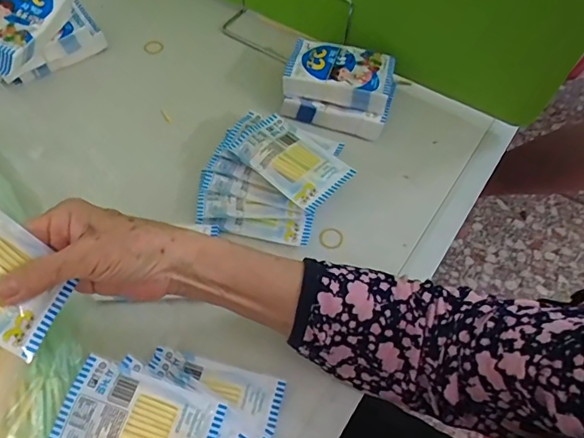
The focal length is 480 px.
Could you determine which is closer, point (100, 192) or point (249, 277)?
point (249, 277)

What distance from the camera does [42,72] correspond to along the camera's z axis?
52.1cm

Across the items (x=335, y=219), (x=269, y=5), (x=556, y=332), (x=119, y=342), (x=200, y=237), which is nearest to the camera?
(x=556, y=332)

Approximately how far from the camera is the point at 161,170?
19.14 inches

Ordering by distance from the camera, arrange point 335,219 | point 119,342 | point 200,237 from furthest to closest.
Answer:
1. point 335,219
2. point 119,342
3. point 200,237

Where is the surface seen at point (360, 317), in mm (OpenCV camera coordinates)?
(47, 69, 338)

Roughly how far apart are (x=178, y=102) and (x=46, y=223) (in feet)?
0.84

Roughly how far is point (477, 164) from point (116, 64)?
0.42m

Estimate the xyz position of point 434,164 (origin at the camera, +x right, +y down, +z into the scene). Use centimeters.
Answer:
(14.4, -5.5, 50.2)

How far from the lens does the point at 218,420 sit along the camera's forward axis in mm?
339

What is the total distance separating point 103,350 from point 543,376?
0.994ft

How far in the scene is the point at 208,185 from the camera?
0.45 metres

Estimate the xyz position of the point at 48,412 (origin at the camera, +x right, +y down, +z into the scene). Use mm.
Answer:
(-167, 132, 320)

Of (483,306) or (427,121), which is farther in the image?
(427,121)

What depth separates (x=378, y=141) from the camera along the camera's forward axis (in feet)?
1.65

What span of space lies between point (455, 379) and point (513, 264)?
2.522ft

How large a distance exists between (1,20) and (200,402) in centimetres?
42.2

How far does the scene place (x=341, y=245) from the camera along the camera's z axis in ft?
1.46

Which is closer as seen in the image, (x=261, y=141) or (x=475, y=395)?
(x=475, y=395)

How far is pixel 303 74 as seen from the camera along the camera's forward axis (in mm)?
483

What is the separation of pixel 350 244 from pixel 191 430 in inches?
8.33

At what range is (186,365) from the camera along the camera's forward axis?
37.0 centimetres

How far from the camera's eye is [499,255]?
103.4 centimetres
